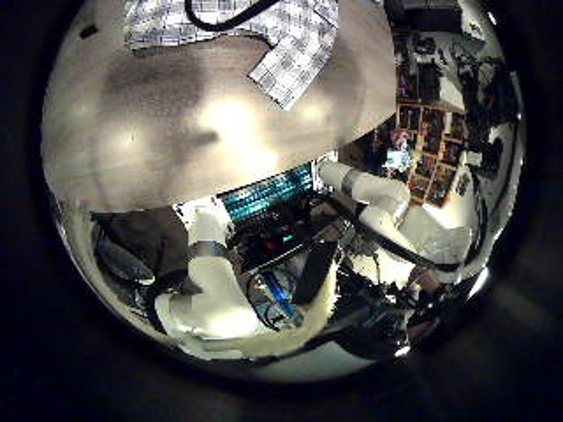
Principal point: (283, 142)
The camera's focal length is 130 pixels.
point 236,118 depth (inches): 9.4
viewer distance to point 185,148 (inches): 8.0
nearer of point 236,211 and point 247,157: point 247,157
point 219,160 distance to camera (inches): 9.5
